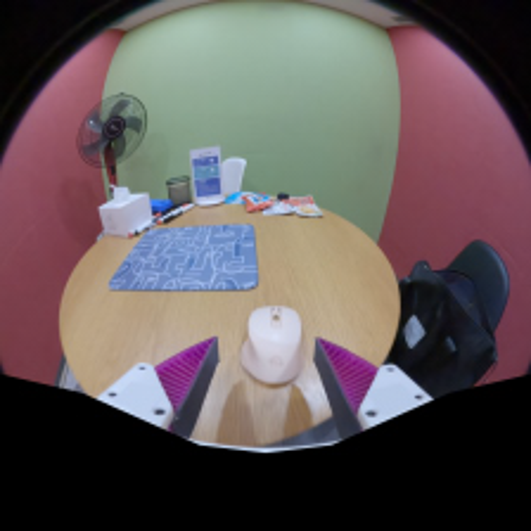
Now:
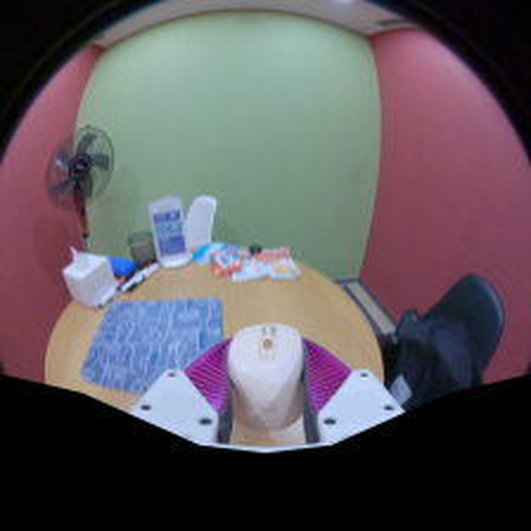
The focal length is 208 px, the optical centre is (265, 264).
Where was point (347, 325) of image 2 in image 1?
[365, 252]
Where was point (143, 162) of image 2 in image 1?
[174, 127]
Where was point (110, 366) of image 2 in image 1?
[143, 272]
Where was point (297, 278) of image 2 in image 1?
[320, 216]
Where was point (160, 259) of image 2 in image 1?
[195, 200]
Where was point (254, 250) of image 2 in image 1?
[282, 196]
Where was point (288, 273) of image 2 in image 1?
[312, 213]
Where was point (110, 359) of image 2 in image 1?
[144, 267]
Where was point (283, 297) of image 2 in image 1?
[308, 228]
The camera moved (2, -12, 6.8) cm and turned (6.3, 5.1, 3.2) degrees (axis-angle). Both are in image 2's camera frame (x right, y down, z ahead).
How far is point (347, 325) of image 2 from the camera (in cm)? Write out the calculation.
In image 1: (365, 252)
Lens distortion: too large to triangulate
Depth ≈ 40.0 cm
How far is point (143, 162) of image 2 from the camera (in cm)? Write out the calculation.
In image 1: (174, 127)
Lens distortion: too large to triangulate
Depth ≈ 105.4 cm
